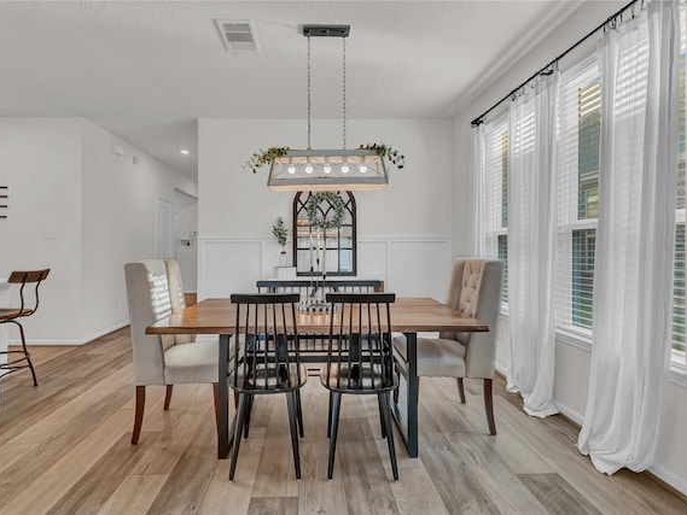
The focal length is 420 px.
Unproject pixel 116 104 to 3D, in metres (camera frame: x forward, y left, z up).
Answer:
(4.37, 2.39, 1.61)

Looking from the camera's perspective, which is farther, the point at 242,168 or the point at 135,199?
the point at 135,199

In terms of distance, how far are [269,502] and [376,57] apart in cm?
314

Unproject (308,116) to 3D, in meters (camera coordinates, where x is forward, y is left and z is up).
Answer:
(4.51, 0.38, 1.52)

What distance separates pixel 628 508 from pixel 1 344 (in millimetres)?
4707

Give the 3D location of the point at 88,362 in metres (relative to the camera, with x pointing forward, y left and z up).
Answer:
(4.17, 2.56, -1.05)

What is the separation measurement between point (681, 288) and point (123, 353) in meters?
4.77

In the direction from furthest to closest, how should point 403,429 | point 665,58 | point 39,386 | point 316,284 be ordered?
1. point 316,284
2. point 39,386
3. point 403,429
4. point 665,58

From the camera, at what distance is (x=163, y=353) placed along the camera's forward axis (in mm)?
2408

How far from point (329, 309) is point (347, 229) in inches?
97.5

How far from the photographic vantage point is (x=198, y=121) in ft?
16.3

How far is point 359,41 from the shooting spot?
311cm

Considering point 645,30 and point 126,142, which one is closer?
point 645,30

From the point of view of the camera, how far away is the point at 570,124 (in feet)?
9.33

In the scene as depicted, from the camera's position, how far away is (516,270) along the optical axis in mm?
3321

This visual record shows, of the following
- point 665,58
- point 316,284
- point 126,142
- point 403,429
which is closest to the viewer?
point 665,58

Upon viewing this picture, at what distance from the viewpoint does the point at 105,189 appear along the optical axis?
538 centimetres

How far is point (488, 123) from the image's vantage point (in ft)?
13.5

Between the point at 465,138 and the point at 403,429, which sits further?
the point at 465,138

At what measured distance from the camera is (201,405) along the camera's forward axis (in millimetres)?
3092

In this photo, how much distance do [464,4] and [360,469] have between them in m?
2.82

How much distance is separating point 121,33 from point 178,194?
19.1ft

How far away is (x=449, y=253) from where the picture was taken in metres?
5.16
